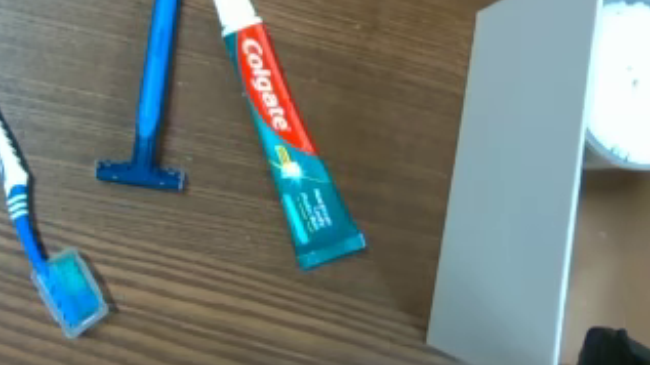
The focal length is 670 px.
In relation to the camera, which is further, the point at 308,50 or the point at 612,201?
the point at 612,201

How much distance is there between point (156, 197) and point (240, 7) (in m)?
0.102

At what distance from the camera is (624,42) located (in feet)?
1.010

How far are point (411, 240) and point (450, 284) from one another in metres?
0.029

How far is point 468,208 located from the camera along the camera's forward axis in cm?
34.5

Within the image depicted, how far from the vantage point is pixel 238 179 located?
0.334 m

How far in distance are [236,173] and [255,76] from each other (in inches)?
1.97

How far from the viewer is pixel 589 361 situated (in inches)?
3.87

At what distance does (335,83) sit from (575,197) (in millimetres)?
135

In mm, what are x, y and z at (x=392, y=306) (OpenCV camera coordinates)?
(34, 63, 356)

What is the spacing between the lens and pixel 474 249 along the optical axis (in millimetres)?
330

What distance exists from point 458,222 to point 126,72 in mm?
184

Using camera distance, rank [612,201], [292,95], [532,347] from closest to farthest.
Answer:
1. [532,347]
2. [292,95]
3. [612,201]

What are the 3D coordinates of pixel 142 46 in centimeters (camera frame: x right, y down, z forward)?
(-9.1, -6.8, 32.2)

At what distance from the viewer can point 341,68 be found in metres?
0.352

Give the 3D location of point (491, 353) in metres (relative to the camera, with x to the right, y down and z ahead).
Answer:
(0.071, 0.073, 0.303)

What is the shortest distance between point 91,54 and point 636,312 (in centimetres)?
32.8

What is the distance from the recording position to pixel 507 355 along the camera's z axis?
291 mm

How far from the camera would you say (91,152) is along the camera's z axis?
313 millimetres

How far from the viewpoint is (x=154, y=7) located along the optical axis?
315 millimetres

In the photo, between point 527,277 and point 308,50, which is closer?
point 527,277

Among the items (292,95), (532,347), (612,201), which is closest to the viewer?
(532,347)

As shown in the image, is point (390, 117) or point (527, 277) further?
point (390, 117)
